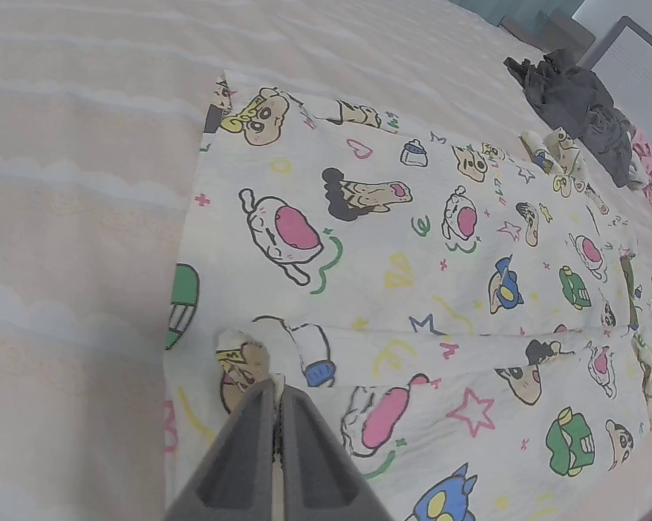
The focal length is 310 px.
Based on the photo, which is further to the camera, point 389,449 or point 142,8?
point 142,8

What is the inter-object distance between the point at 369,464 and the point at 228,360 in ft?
0.221

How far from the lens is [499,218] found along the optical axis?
9.95 inches

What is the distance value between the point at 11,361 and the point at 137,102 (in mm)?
176

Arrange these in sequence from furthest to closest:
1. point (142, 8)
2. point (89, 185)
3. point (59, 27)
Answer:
point (142, 8), point (59, 27), point (89, 185)

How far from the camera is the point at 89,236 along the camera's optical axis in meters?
0.123

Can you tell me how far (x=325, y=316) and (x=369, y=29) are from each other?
43.7cm

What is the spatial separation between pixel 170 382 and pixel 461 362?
0.133 meters

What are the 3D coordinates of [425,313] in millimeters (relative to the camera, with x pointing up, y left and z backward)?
(-30, -55, -171)

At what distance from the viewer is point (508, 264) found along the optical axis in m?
0.230

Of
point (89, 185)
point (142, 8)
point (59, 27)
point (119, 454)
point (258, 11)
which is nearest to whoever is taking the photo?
point (119, 454)

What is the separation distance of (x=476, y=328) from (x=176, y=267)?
0.560ft

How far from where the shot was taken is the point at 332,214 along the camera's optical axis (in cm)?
17.9

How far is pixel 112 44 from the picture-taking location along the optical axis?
189 millimetres

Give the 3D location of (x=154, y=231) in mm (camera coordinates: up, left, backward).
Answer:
(13, 84, -138)

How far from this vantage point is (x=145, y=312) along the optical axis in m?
0.121

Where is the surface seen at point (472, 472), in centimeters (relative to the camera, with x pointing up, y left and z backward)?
(-9.5, -6.8, -12.2)

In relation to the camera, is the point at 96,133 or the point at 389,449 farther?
the point at 96,133

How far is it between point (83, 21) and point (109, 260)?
0.912 feet

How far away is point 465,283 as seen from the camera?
20.0 cm

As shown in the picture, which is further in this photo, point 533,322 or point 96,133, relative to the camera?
point 533,322

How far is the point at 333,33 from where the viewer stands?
1.068ft

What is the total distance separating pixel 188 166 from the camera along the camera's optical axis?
0.163m
